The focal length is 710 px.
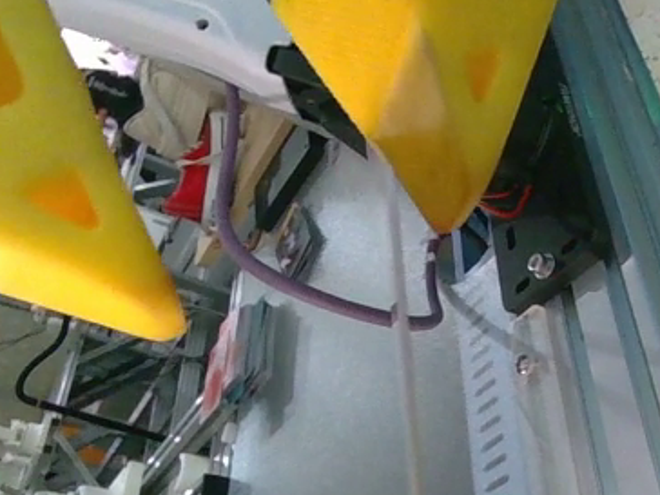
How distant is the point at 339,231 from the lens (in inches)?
26.30

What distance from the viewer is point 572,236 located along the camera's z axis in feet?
1.106

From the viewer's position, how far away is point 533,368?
13.60 inches

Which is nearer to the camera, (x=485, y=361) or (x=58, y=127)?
(x=58, y=127)

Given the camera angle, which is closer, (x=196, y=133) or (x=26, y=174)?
(x=26, y=174)

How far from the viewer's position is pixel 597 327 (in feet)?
1.032

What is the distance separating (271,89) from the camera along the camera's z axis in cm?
34.7

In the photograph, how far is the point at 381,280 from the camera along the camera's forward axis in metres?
0.545

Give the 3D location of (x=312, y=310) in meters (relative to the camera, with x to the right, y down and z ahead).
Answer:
(-0.015, 0.060, 0.664)

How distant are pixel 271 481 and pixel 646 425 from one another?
1.358 ft

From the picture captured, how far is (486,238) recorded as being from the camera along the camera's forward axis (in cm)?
42.9

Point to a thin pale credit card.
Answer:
(408, 403)

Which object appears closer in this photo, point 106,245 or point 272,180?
point 106,245

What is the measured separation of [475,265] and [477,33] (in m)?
0.363

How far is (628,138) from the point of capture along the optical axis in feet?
1.116

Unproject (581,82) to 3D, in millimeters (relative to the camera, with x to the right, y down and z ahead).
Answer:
(141, -93, 393)

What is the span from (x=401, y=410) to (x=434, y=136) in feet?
1.276

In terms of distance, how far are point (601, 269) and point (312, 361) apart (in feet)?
1.119
